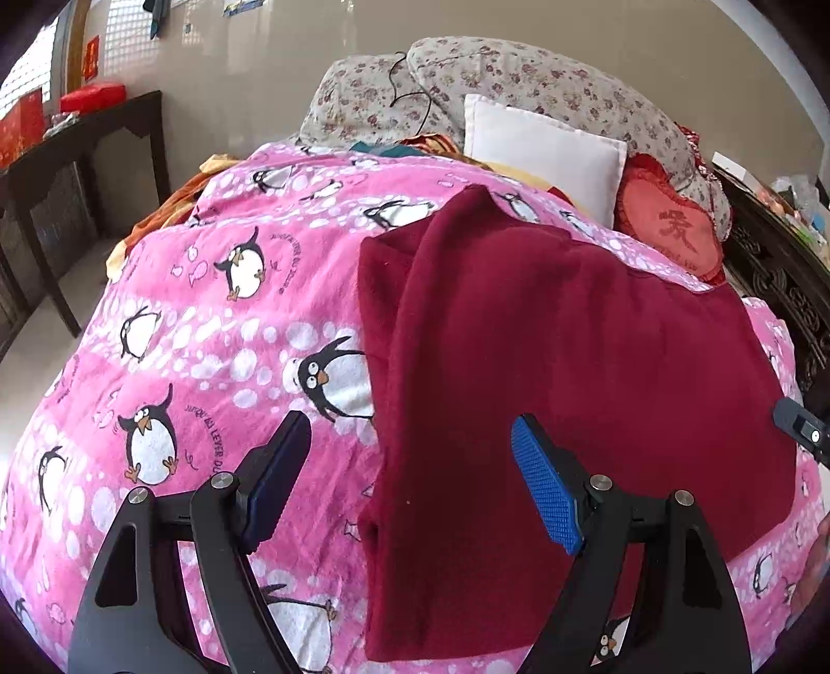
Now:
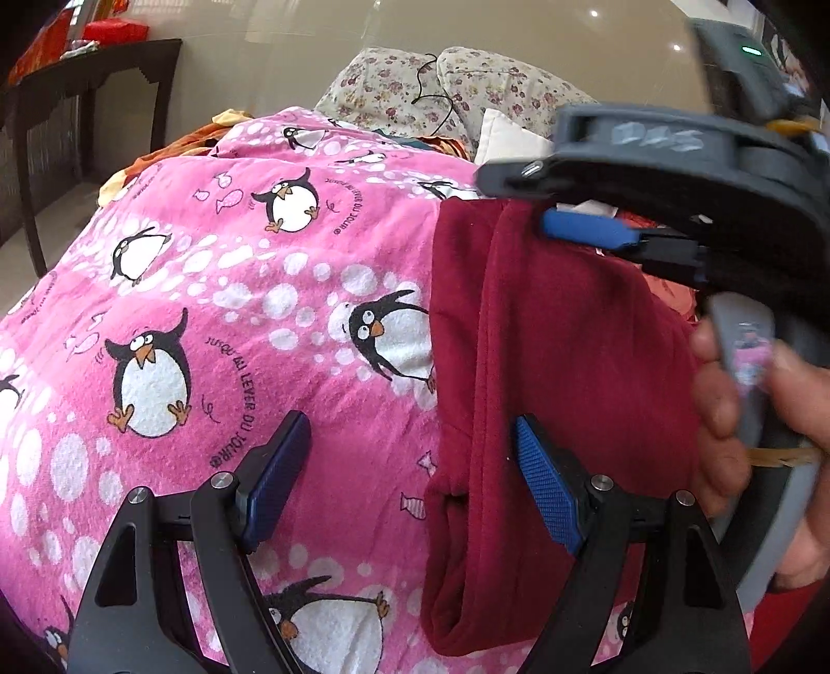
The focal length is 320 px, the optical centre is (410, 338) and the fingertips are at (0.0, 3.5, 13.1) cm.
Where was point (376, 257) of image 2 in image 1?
[312, 311]
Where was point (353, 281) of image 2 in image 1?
[296, 337]
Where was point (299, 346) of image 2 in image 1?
[258, 402]
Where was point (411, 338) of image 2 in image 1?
[354, 380]
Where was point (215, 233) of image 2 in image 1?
[193, 305]
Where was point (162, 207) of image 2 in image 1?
[150, 286]
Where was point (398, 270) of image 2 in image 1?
[335, 318]
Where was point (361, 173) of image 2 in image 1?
[305, 219]
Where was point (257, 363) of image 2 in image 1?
[222, 420]
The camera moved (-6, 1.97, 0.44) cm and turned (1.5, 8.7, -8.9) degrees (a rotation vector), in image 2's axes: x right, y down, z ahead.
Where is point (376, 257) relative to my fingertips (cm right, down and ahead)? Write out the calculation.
Match in image 1: (312, 311)
Lens distortion: small
With the camera's turn undone = (312, 311) rotated by (-1.5, -8.7, 8.9) degrees = (262, 298)
Shift in x = 262 - 376 = -114 px
Pixels from centre = 262 - 410 = -148 px
Depth = (focal length * move right - pixels from centre * move ahead) / shift = (320 * (-6) - (-148) * 0.44) / (-114) = (-1920 - (-65.12)) / (-114) = -1854.88 / (-114) = 16.3 cm
Right of the camera = (x - centre x) * depth / focal length = (376 - 410) * 16.3 / 320 = -1.7 cm
Down from the camera = (y - centre y) * depth / focal length = (257 - 338) * 16.3 / 320 = -4.1 cm
From the fingertips = (right, down, depth) - fingertips = (-1.7, -4.1, 16.3) - (0.0, 3.5, 13.1) = (-1.7, -7.6, 3.2) cm
Between the fingers? no
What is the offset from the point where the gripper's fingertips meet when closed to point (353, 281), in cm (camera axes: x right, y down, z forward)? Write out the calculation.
Match in image 1: (296, 337)
Lens distortion: small
With the camera's turn undone = (296, 337) rotated by (-1.5, -8.7, 8.9) degrees = (239, 323)
Shift in x = 239 - 353 = -114 px
Pixels from centre = 239 - 410 = -171 px
Depth = (focal length * move right - pixels from centre * move ahead) / shift = (320 * (-6) - (-171) * 0.44) / (-114) = (-1920 - (-75.24)) / (-114) = -1844.76 / (-114) = 16.2 cm
Right of the camera ≈ -3.0 cm
Down from the camera ≈ -3.0 cm
From the fingertips = (right, down, depth) - fingertips = (-3.0, -3.0, 16.2) - (0.0, 3.5, 13.1) = (-3.0, -6.5, 3.1) cm
Between the fingers? no
